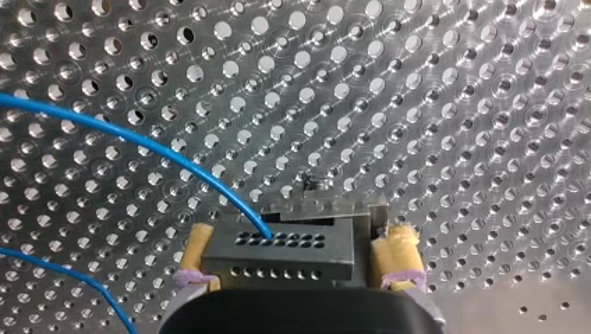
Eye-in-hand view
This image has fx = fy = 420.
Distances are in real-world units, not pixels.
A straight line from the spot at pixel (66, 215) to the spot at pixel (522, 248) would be 30.3 cm long.
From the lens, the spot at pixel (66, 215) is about 27.1 cm away.
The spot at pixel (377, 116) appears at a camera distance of 24.7 cm.
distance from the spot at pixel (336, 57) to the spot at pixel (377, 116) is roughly 4.2 cm
